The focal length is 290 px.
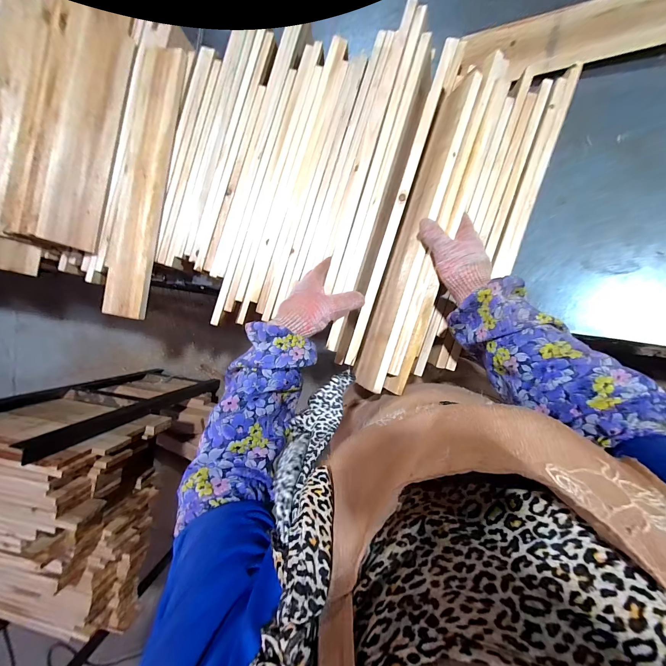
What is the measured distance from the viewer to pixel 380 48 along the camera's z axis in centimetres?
49.7

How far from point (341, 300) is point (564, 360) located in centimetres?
27.1

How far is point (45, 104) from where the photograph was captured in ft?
1.625

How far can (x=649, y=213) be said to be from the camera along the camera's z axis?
533mm

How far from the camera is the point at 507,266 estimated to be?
48.4cm

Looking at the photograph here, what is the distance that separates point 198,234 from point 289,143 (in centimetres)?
23.3

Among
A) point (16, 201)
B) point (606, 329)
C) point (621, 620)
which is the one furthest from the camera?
point (606, 329)

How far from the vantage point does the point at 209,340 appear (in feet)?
4.348

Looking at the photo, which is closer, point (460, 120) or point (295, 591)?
point (295, 591)

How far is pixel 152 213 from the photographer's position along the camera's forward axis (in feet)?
1.707

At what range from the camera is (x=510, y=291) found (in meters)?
0.373

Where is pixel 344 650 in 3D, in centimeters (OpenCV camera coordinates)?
(0.6, 15.5, 14.0)

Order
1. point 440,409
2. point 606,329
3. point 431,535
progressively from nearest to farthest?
point 431,535 < point 440,409 < point 606,329

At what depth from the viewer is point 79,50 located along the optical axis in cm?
52.6

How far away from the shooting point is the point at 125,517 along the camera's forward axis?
0.805 meters

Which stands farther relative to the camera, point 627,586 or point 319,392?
point 319,392

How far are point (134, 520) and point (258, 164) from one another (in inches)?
39.75

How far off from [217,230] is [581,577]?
59.9cm

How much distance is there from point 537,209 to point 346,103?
409 millimetres

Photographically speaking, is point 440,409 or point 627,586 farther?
point 440,409

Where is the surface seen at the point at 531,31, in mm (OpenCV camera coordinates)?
(339, -517, 488)

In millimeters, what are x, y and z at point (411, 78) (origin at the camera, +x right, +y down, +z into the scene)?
(115, -373, 417)

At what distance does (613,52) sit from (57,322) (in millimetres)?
1908
